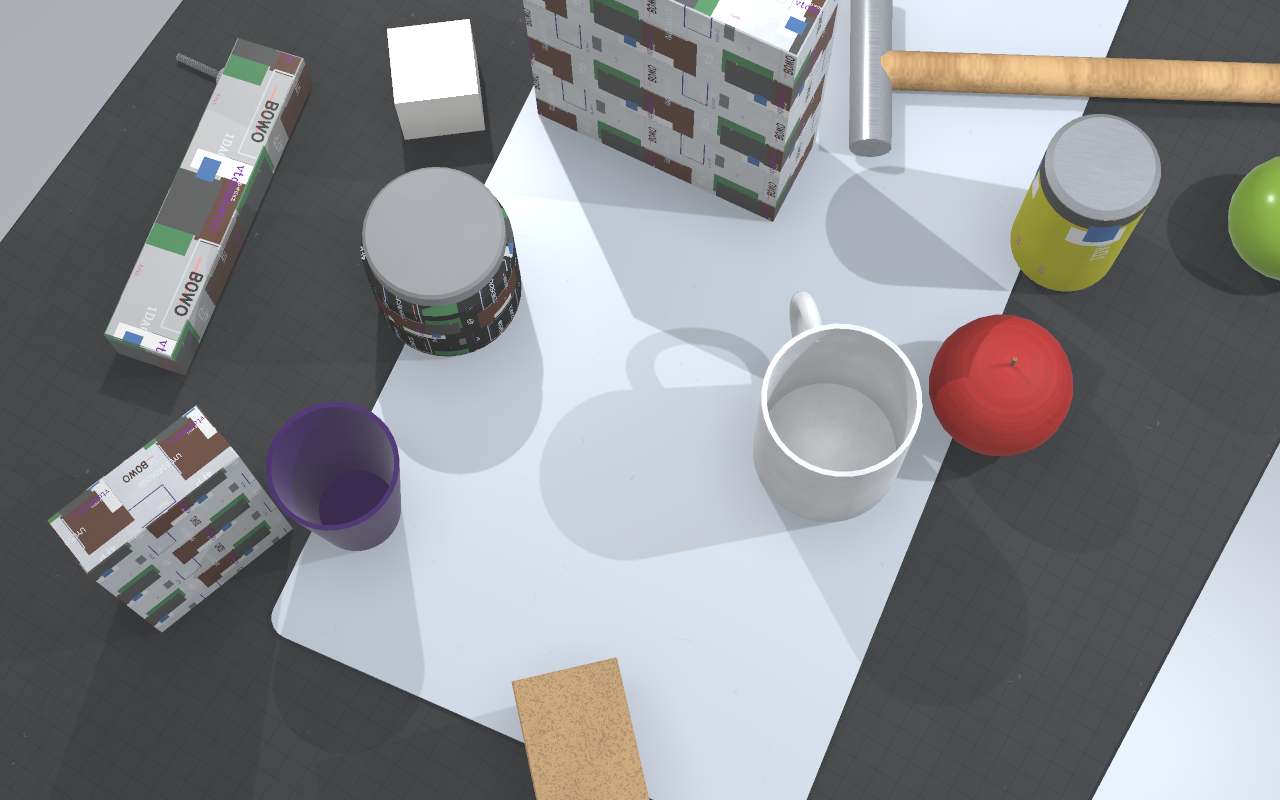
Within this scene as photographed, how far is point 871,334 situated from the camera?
109.8cm

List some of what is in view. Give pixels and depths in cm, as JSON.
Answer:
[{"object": "jar", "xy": [441, 261], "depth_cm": 111.9}, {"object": "mug", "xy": [834, 417], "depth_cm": 118.7}]

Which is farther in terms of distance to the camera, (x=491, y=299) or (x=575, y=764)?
(x=491, y=299)

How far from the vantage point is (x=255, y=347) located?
3.971 ft

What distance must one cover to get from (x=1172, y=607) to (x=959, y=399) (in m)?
0.182

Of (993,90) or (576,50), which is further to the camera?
(993,90)

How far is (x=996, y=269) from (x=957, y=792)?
325 mm

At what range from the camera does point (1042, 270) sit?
1.192 meters

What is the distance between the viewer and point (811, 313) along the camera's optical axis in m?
1.115

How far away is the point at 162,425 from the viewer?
119.5cm

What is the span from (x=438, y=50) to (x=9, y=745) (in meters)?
0.490

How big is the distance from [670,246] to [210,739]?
40.9 centimetres

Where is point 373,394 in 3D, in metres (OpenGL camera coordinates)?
(-0.164, 0.003, -1.200)

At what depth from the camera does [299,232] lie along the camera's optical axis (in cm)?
123.3

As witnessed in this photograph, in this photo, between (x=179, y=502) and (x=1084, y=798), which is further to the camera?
(x=1084, y=798)

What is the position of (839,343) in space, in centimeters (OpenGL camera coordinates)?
(11.5, 3.3, -112.3)

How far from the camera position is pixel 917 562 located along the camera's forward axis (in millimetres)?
1166

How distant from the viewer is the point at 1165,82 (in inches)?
48.48
